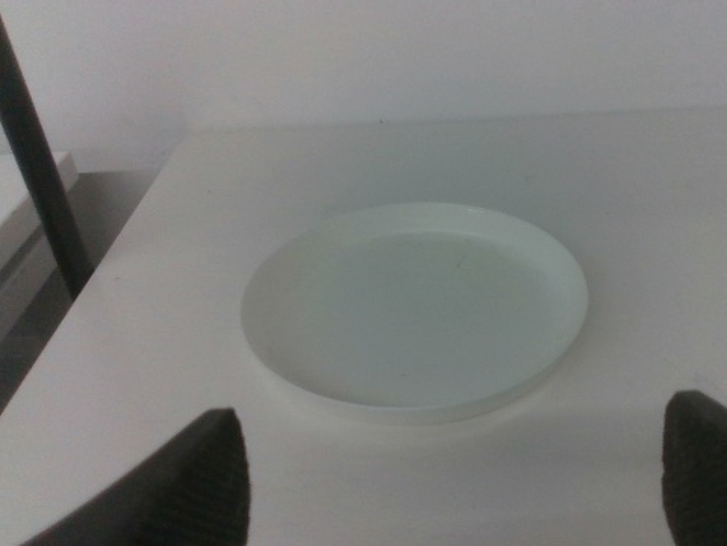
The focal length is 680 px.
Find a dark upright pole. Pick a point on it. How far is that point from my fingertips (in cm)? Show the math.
Where the fingertips would meet: pixel (461, 452), depth: about 11.9 cm
Dark upright pole: pixel (23, 144), depth: about 37.8 cm
Ahead = object depth - fingertip depth = 37.8 - 11.9 = 25.9 cm
Right of the fingertips: about -23.1 cm
Down from the fingertips: about -10.2 cm
Total distance = sqrt(ahead^2 + right^2 + down^2) = sqrt(25.9^2 + (-23.1)^2 + (-10.2)^2) = 36.2 cm
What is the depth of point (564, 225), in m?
0.470
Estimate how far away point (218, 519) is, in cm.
10.5
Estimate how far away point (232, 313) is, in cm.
39.8
